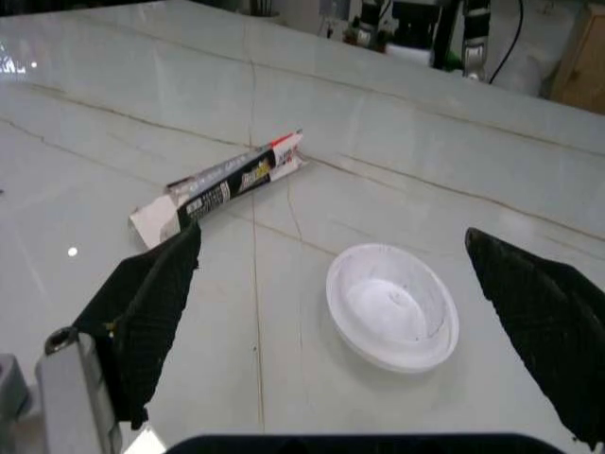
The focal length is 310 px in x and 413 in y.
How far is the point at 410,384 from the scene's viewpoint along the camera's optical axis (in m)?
0.20

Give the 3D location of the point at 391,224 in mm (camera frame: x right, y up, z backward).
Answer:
(94, 0, -315)

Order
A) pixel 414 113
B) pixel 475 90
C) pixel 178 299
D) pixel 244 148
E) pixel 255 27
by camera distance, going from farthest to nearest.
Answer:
pixel 255 27 > pixel 475 90 > pixel 414 113 > pixel 244 148 > pixel 178 299

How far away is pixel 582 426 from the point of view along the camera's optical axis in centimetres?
7.3

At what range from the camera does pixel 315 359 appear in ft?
0.69

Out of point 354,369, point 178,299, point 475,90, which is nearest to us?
point 178,299

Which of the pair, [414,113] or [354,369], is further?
[414,113]

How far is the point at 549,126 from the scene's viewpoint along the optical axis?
51.1 cm

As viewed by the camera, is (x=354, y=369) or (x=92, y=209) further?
(x=92, y=209)

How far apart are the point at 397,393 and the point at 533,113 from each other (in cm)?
54.3

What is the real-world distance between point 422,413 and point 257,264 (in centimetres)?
15.1

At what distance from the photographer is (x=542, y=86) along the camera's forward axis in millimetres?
1764

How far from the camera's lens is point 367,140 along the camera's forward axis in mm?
440

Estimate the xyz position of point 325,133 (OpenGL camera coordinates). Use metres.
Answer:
(0.037, 0.099, -0.449)

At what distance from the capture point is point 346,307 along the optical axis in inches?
8.97

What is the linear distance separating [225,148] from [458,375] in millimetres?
323

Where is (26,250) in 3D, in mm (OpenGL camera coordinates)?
(-238, -18, -265)

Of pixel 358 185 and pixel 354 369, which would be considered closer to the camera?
pixel 354 369

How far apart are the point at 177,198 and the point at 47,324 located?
11.6 centimetres

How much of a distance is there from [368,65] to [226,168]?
502 millimetres

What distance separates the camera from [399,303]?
24.7 cm

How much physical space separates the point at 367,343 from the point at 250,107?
1.239ft

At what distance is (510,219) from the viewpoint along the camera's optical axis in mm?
331
